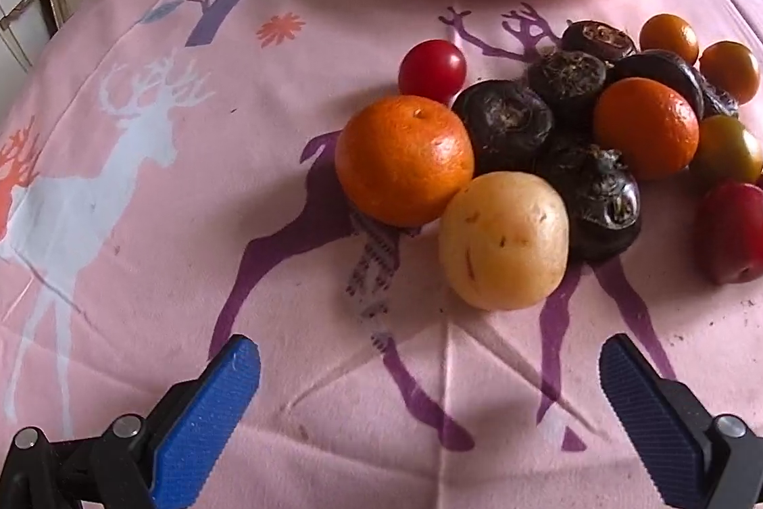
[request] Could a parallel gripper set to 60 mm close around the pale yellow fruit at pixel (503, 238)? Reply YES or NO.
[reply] YES
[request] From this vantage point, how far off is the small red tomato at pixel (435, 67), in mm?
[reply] Roughly 167 mm from the viewpoint.
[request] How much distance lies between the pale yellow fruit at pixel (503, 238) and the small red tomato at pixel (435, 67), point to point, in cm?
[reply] That's roughly 9.1 cm.
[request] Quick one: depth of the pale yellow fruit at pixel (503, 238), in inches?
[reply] It's about 4.4 in away.
